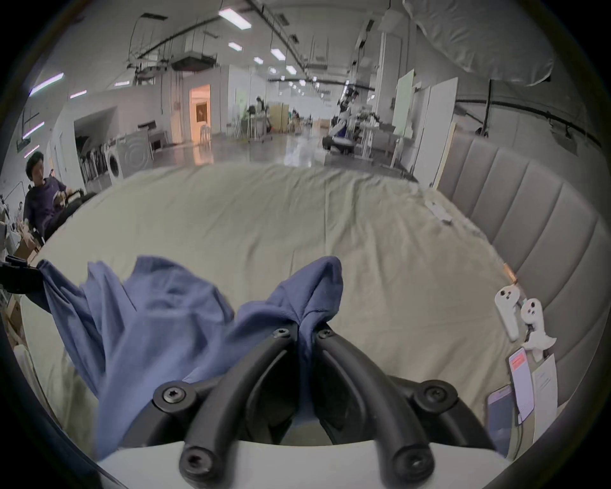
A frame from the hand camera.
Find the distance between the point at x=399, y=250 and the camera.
0.359 m from the camera.
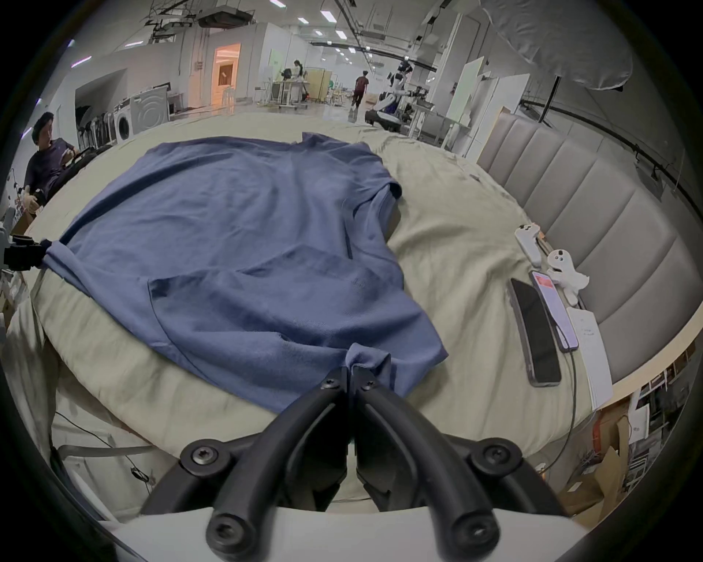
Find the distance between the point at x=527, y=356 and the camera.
0.179 m from the camera.
